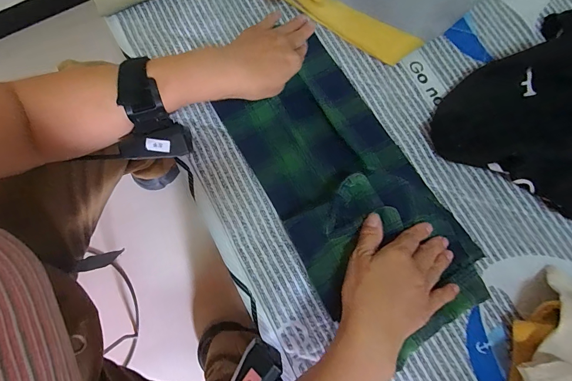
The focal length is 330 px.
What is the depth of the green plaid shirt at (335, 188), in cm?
36.1
